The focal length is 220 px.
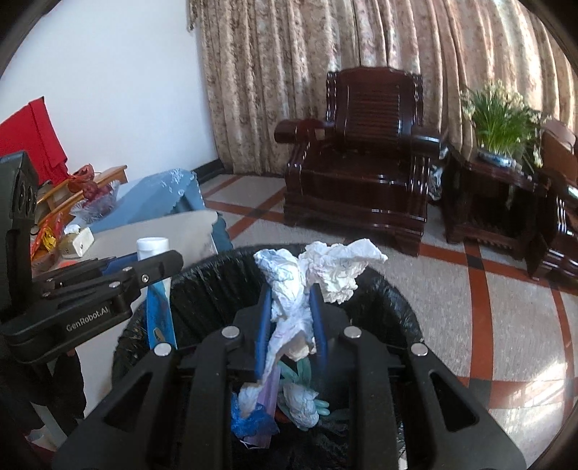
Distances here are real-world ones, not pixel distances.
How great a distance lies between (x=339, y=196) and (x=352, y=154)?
0.48m

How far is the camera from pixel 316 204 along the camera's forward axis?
1157 millimetres

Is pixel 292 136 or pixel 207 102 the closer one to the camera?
pixel 292 136

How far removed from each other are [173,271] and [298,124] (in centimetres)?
104.8

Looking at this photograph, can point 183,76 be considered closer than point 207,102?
Yes

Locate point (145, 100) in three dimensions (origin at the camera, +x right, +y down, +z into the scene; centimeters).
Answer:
(-138.8, -131.1, 148.0)

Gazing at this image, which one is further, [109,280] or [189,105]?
[189,105]

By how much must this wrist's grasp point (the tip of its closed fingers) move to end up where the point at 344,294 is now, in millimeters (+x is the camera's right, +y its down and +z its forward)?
(33, 0, 5)

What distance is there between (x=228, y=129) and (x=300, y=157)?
52.46 inches

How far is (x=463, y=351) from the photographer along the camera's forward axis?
1.703ft

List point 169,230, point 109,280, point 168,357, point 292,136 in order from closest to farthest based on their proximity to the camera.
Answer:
1. point 168,357
2. point 109,280
3. point 169,230
4. point 292,136

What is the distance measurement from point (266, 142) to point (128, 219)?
170.4 centimetres

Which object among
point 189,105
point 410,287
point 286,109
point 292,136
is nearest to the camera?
point 410,287

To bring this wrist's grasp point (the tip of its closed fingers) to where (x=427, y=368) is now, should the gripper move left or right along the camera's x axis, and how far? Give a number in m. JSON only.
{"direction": "right", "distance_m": 0.045}

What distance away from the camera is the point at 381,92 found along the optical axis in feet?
3.85

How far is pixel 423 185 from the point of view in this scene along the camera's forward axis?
2.734ft

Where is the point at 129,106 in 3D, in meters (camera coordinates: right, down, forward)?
(-1.476, -1.201, 1.356)

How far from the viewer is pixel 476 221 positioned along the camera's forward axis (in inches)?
37.37

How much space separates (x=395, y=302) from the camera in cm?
20.5

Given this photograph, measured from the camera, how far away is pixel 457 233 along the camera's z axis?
970 mm

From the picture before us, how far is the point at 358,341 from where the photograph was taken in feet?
0.24

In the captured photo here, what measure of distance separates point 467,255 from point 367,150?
3.075 ft

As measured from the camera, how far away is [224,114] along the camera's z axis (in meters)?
2.02

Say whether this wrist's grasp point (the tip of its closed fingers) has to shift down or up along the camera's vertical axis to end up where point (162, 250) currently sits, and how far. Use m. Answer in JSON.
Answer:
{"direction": "up", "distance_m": 0.026}

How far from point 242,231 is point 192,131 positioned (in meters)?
1.60

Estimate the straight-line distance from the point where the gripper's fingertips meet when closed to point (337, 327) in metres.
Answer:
0.05

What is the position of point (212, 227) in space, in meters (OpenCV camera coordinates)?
(-0.191, -0.024, 0.526)
